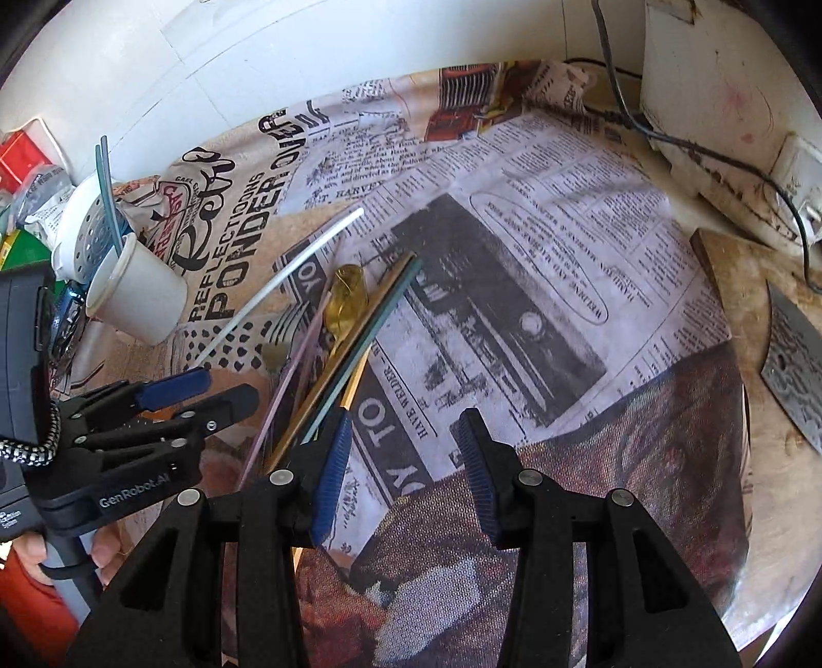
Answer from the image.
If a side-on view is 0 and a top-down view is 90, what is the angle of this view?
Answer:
62°
